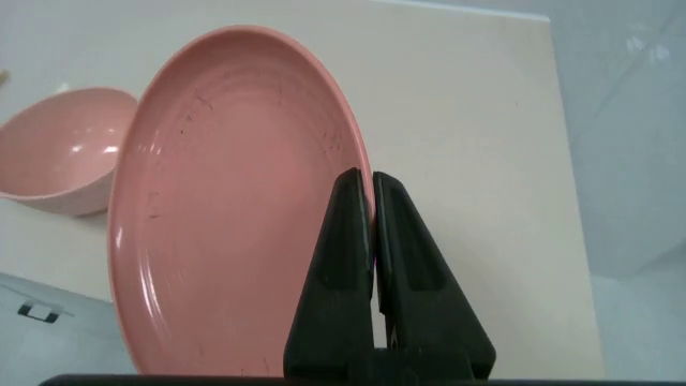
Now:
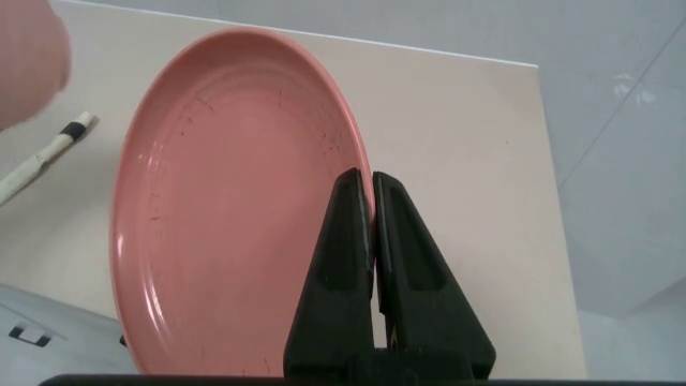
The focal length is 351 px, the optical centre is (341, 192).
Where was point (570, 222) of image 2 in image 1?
[579, 185]
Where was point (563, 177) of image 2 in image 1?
[573, 139]
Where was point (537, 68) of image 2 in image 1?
[549, 21]
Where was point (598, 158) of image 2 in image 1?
[611, 118]
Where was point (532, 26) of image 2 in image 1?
out of view
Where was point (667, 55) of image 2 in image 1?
out of view
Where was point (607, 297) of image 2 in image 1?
[613, 259]
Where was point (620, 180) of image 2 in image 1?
[632, 141]
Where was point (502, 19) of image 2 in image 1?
out of view
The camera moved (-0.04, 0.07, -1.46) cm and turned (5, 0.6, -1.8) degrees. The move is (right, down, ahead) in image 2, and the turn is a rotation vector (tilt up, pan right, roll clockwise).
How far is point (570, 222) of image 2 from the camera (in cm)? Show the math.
Match in image 1: (579, 185)
Lens distortion: small
Corrected for the turn = (579, 185) rotated by (-5, -0.6, 1.8) degrees = (574, 223)
Shift in x = 574 - 570 = 4 px, too small to triangulate
Depth by eye ≈ 82.5 cm
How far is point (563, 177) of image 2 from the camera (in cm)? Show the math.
Match in image 1: (573, 139)
Lens distortion: small
Corrected for the turn = (573, 139) rotated by (-5, -0.6, 1.8) degrees = (567, 177)
Shift in x = 567 - 563 = 4 px, too small to triangulate
Depth by eye ≈ 73.6 cm
